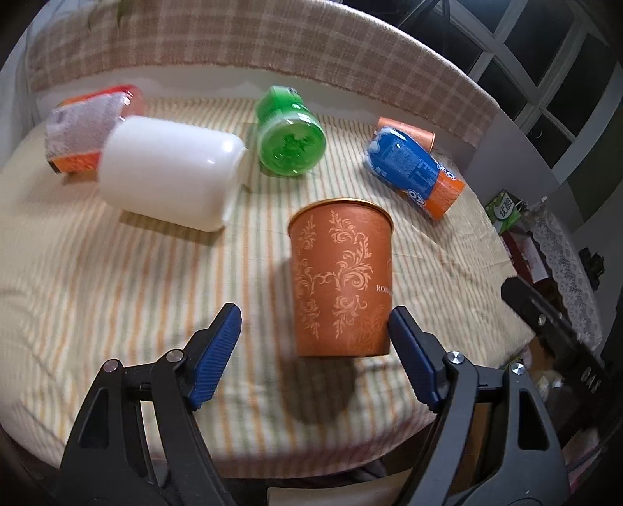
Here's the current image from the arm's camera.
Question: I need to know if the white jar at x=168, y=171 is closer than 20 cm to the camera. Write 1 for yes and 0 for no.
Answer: 1

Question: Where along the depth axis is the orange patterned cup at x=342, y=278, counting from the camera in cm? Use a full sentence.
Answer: From the lens, the orange patterned cup at x=342, y=278 is about 11 cm away.

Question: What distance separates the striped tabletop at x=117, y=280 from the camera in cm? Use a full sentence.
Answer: The camera depth at the striped tabletop at x=117, y=280 is 12 cm.

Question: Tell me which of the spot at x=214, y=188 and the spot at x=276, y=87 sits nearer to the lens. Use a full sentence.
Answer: In this photo, of the spot at x=214, y=188 and the spot at x=276, y=87, the one closer to the camera is the spot at x=214, y=188.

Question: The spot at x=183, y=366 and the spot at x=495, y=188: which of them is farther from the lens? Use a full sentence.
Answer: Of the spot at x=183, y=366 and the spot at x=495, y=188, the more distant from the viewpoint is the spot at x=495, y=188.

